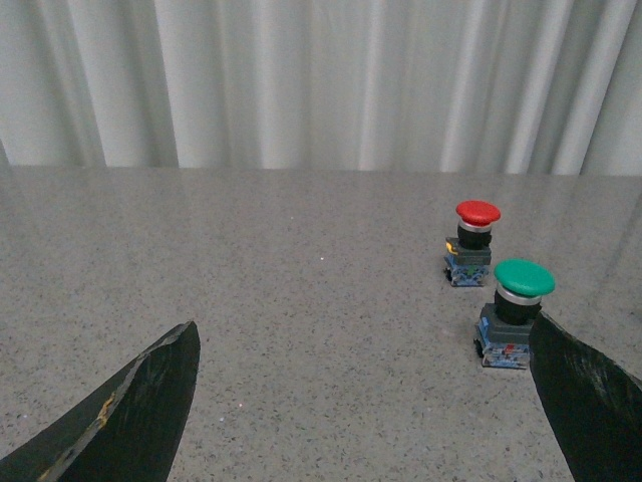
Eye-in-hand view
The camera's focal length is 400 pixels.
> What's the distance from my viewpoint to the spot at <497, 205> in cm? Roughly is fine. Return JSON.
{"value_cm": 56}
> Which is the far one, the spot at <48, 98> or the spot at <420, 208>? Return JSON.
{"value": "spot at <48, 98>"}
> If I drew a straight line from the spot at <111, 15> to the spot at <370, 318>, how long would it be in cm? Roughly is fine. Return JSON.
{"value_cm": 58}
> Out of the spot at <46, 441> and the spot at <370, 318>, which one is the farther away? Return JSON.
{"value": "spot at <370, 318>"}
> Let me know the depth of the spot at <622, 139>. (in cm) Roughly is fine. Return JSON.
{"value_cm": 65}
